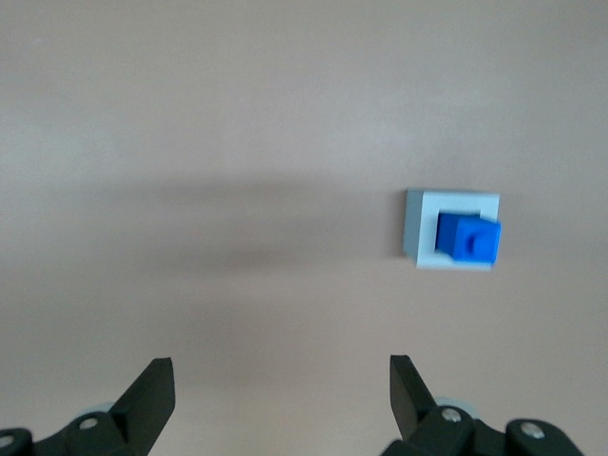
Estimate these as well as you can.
Determine whether point [64, 374] or point [361, 16] is closer to the camera.
Point [361, 16]
how far between point [361, 392] and point [286, 95]
Report lengths in centimeters.
46.0 centimeters
Please give distance of point [509, 330] from point [361, 16]. Report lengths in centimeters.
49.3 centimeters
Find the depth of point [309, 277]. Report lengths in centimeters.
54.1 centimeters
Is point [286, 95] further away from the camera than point [361, 392]? (yes/no)
No
